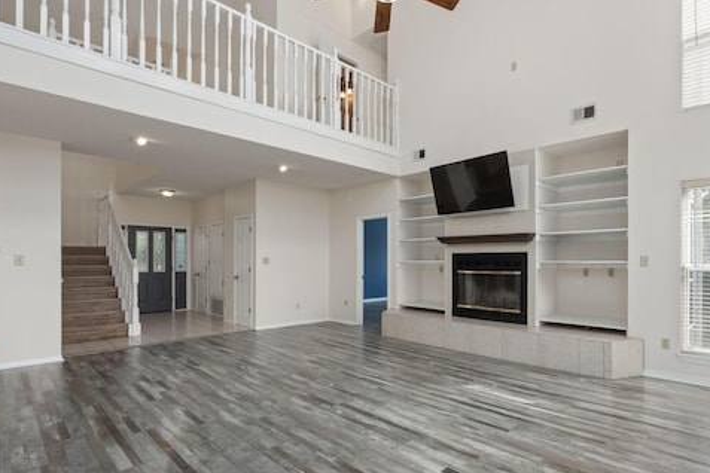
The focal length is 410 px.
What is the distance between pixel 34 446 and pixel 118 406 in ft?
2.46

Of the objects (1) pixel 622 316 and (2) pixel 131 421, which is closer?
(2) pixel 131 421

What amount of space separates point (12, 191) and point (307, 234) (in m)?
4.44

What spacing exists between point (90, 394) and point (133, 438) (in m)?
1.37

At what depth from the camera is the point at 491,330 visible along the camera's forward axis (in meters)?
5.34

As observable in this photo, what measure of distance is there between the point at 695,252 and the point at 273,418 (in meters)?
4.50

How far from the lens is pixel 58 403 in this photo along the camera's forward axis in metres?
3.94

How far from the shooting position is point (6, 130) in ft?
17.1

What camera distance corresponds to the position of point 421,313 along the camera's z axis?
6.88 metres

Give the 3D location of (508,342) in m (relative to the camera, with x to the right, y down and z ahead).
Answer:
(2.00, 1.38, 5.17)

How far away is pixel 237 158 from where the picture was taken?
618 centimetres

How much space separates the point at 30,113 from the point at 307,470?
4.47 meters

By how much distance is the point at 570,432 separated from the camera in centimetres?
299

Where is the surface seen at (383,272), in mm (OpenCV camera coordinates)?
(914, 1124, 12557)

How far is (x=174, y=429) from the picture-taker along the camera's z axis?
3.27 metres

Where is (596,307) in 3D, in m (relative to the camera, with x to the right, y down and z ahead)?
(3.21, 0.94, 5.21)

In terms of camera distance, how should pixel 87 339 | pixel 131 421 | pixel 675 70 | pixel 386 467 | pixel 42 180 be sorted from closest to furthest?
1. pixel 386 467
2. pixel 131 421
3. pixel 675 70
4. pixel 42 180
5. pixel 87 339

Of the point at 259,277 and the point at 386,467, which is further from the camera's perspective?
the point at 259,277

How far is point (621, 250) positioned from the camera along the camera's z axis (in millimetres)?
4952

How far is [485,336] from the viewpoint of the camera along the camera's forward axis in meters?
5.41

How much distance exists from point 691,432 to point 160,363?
548 cm

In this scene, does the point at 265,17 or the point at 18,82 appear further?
the point at 265,17

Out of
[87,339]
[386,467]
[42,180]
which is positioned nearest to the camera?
[386,467]
